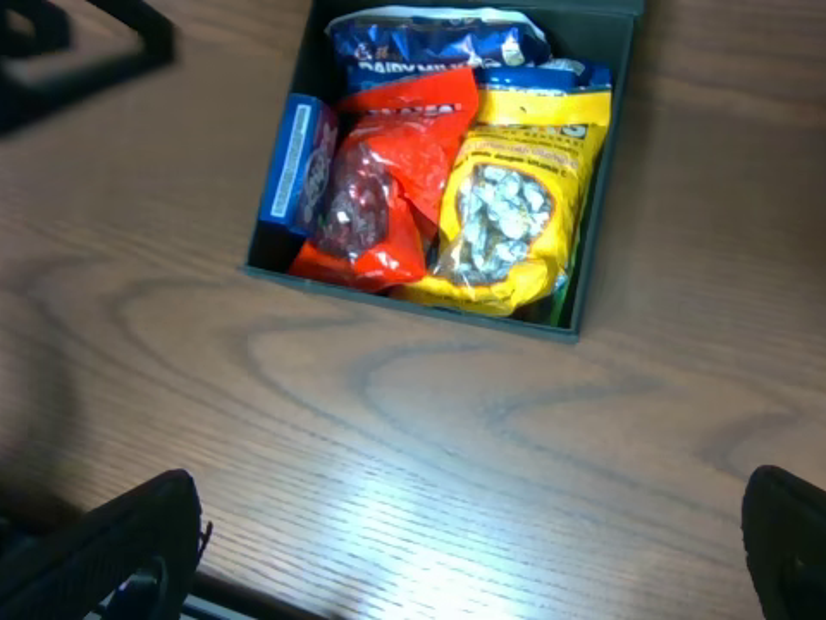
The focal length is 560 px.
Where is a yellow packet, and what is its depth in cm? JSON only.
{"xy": [523, 169], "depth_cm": 32.0}
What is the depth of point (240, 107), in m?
0.433
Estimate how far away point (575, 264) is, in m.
0.337
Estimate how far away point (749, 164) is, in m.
0.360
